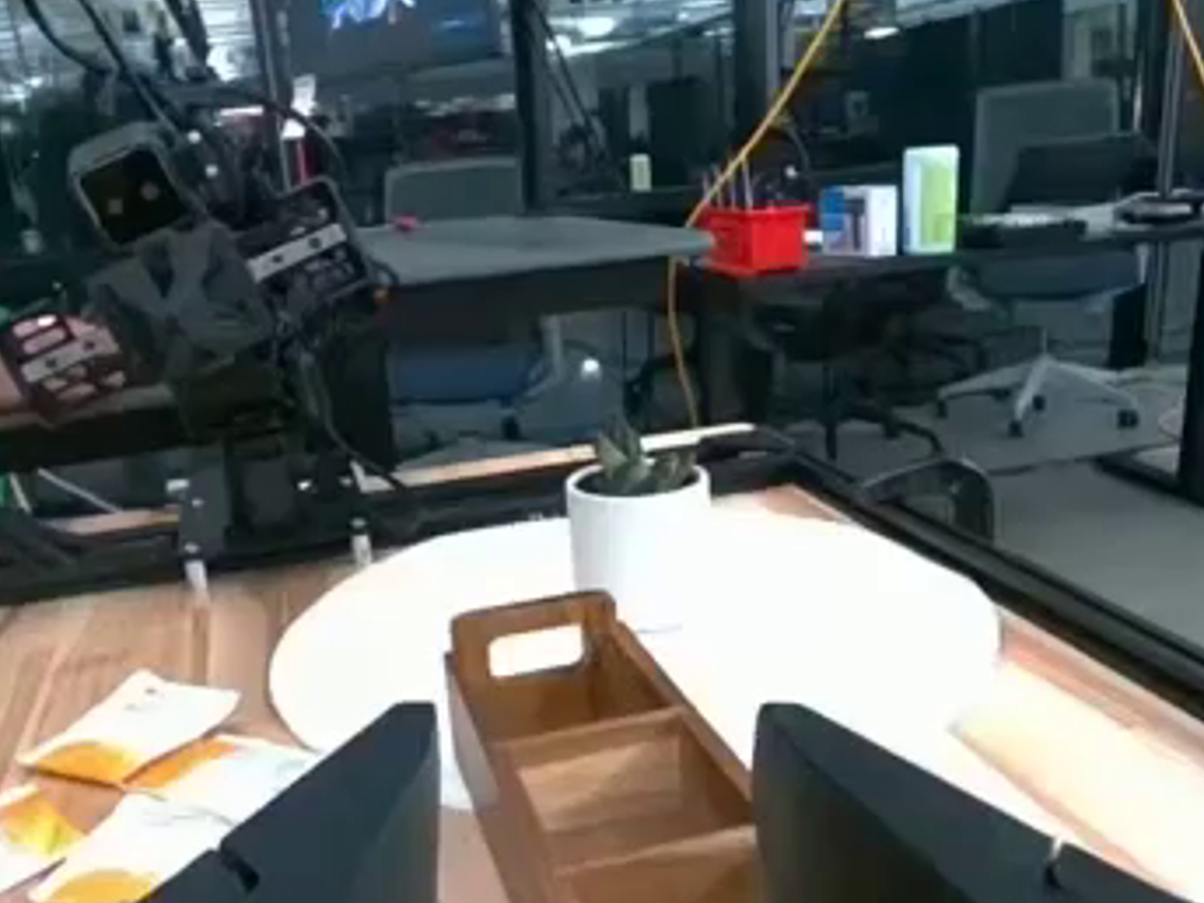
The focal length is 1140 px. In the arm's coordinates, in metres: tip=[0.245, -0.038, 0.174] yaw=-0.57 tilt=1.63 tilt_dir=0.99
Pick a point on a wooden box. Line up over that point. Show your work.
Wooden box: at (607, 778)
Spot straight below the gripper: below the image
Offset right in the image ~ 0.010 m
Offset up in the image ~ 0.266 m
Image right, in the arm's axes = (cos(yaw), sin(yaw)) = (cos(-0.57), sin(-0.57)) = (0.842, -0.540)
Image up, in the arm's axes = (-sin(yaw), cos(yaw)) = (0.540, 0.842)
Move = offset right * image right + offset up * image up = 0.010 * (0.842, -0.540) + 0.266 * (0.540, 0.842) = (0.152, 0.219) m
Goal = tip + move = (0.245, -0.038) + (0.152, 0.219) = (0.397, 0.181) m
Length of the move = sqrt(0.152**2 + 0.219**2) = 0.267 m
Lined up before the move (within 0.02 m)? 0.267 >= 0.02, so no
